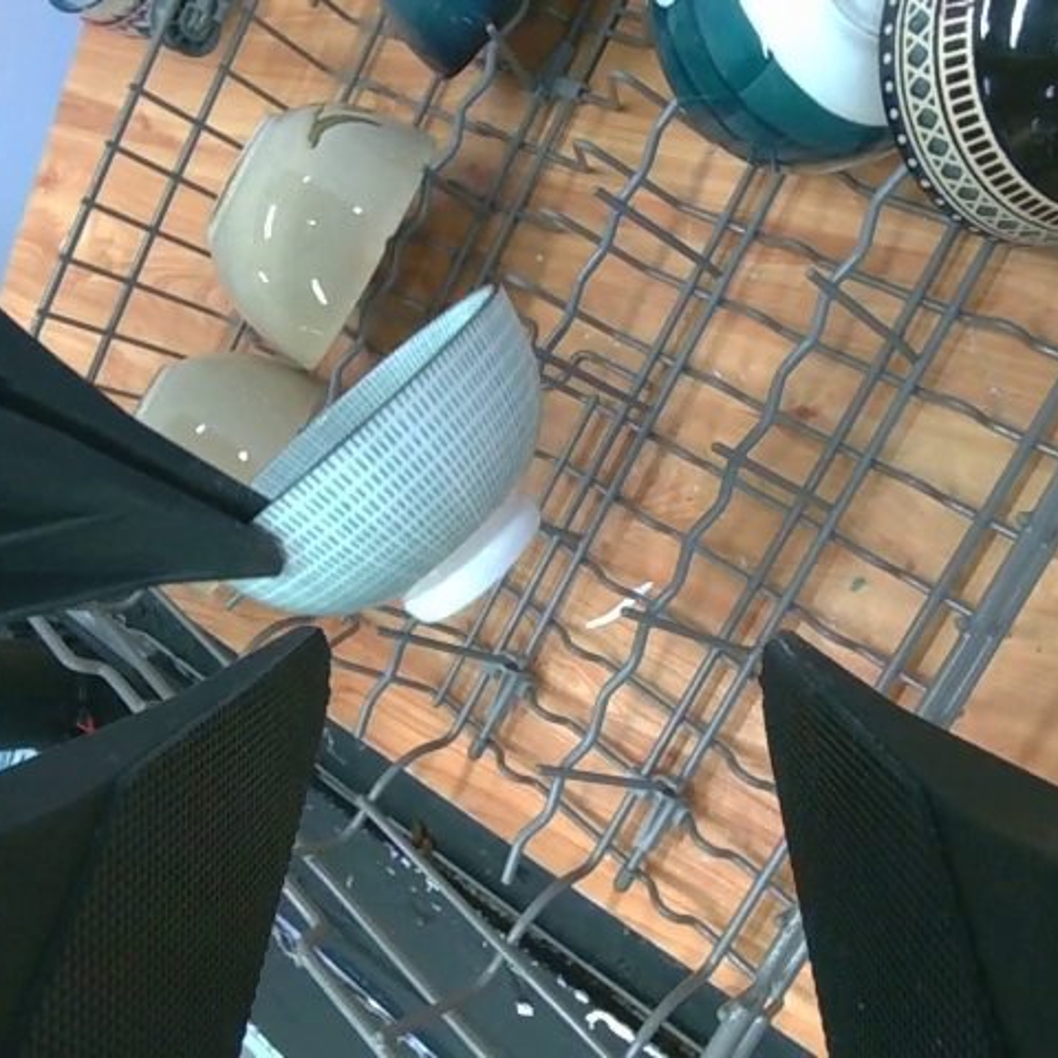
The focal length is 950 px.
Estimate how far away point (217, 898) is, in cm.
10.2
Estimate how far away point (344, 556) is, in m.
0.219
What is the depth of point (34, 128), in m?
0.700
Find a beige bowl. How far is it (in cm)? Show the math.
Location: (311, 203)
Edges: (249, 323), (363, 111)
Apparent size = √((363 - 249)² + (323 - 111)²) = 241 px
Real size ≈ 9.7 cm
Distance = focal length × real size / apparent size = 950 × 9.7 / 241 = 38.2 cm
